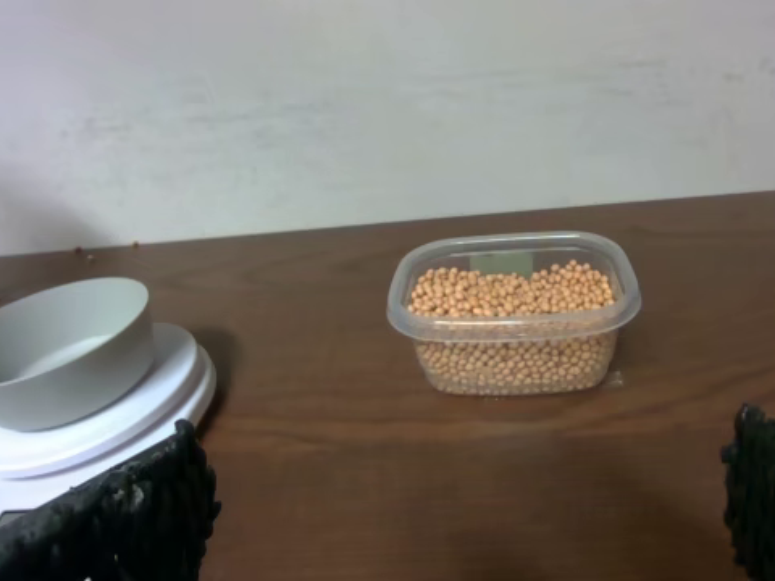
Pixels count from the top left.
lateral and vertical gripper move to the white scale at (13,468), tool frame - left: 0.250m, down: 0.142m
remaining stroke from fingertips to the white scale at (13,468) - 0.149m
